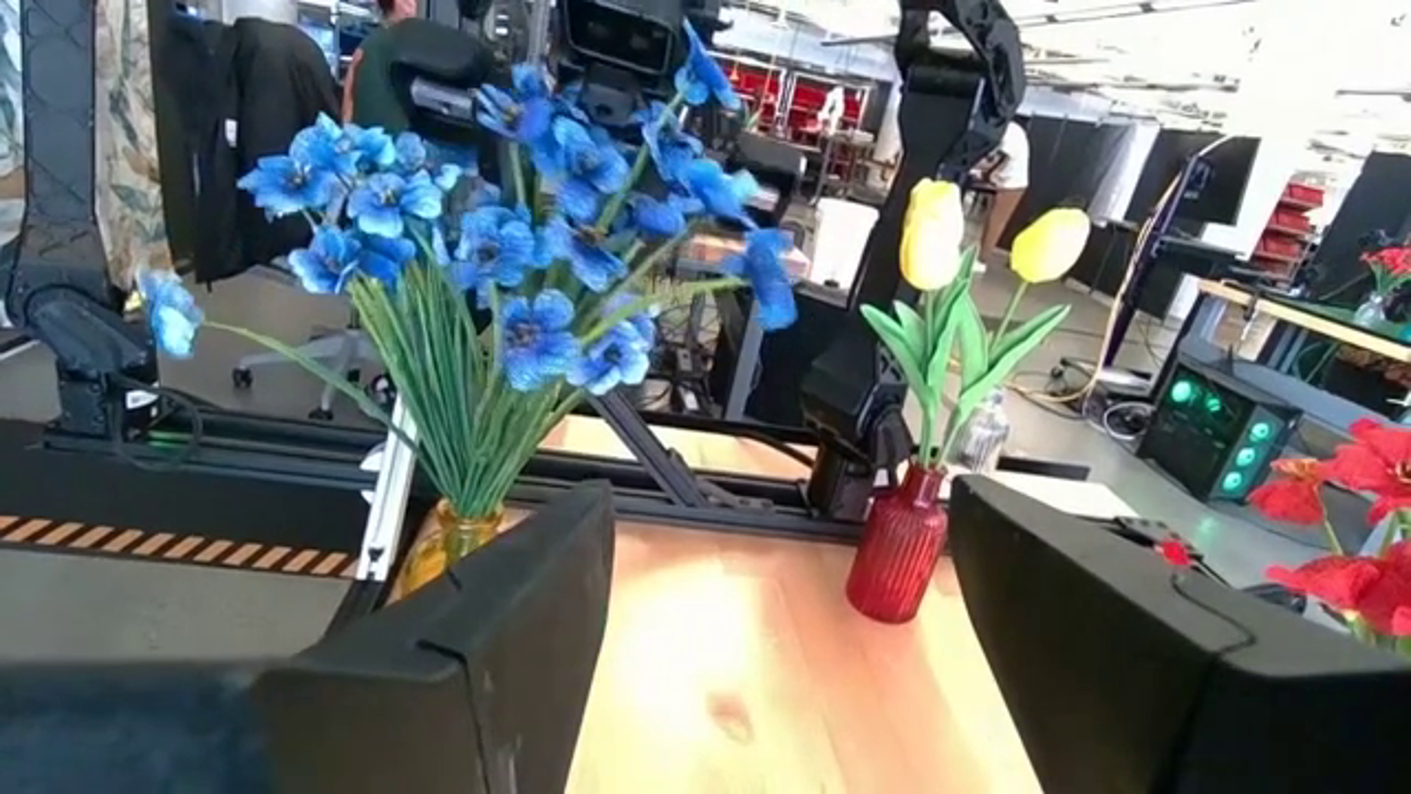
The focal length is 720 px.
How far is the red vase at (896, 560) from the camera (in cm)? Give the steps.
Real size ≈ 12.2 cm
Endpoints: (877, 618), (926, 471)
Size in the image = √((926 − 877)² + (618 − 471)²) = 155 px
Distance = focal length × real size / size in the image = 720 × 12.2 / 155 = 56.7 cm
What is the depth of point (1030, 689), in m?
0.084
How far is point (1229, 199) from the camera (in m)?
3.479
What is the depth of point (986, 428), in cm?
75.1
